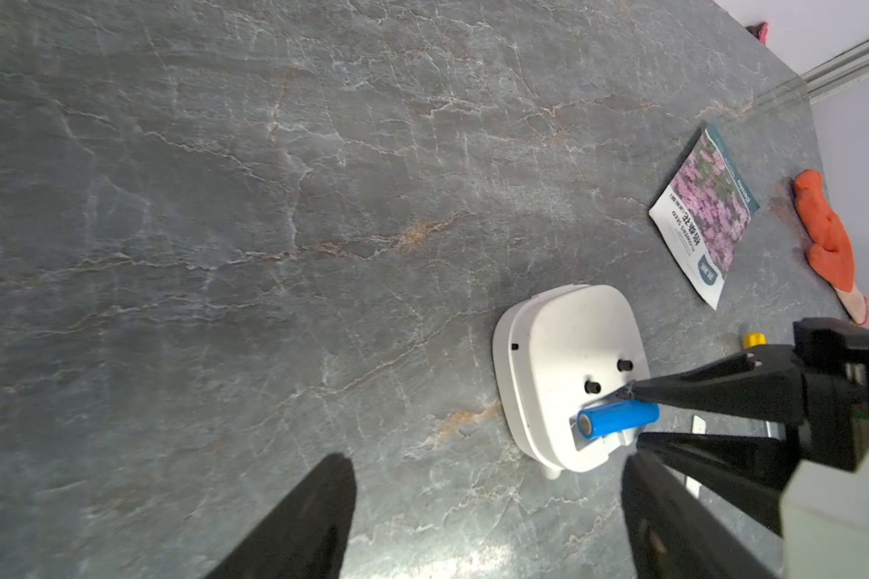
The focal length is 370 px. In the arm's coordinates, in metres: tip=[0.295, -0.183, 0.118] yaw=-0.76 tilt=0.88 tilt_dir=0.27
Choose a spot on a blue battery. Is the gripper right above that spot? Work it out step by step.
Blue battery: pixel (626, 414)
Spot straight below the gripper: (371, 422)
Gap right in the picture ≈ 0.115 m
Gap up in the picture ≈ 0.001 m
Picture right, in the arm's axes = (cos(yaw), sin(yaw)) = (cos(-0.76), sin(-0.76)) = (0.725, -0.689)
Picture up, in the arm's axes = (-sin(yaw), cos(yaw)) = (0.689, 0.725)
Move = gap right × picture right + gap up × picture up = 0.115 × (0.725, -0.689) + 0.001 × (0.689, 0.725) = (0.084, -0.079) m
Goal = tip + move = (0.295, -0.183) + (0.084, -0.079) = (0.379, -0.262) m
Length of the move = √(0.084² + (-0.079)²) = 0.115 m
Lined up (within 0.02 m)? 0.115 ≥ 0.02, so no
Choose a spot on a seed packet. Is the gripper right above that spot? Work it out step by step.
Seed packet: pixel (702, 212)
Spot straight below the gripper: (371, 422)
Gap right in the picture ≈ 0.300 m
Gap up in the picture ≈ 0.159 m
Picture right, in the arm's axes = (cos(yaw), sin(yaw)) = (cos(-0.76), sin(-0.76)) = (0.725, -0.689)
Picture up, in the arm's axes = (-sin(yaw), cos(yaw)) = (0.689, 0.725)
Move = gap right × picture right + gap up × picture up = 0.300 × (0.725, -0.689) + 0.159 × (0.689, 0.725) = (0.327, -0.091) m
Goal = tip + move = (0.295, -0.183) + (0.327, -0.091) = (0.622, -0.274) m
Length of the move = √(0.327² + (-0.091)²) = 0.339 m
Lined up (within 0.02 m)? 0.339 ≥ 0.02, so no
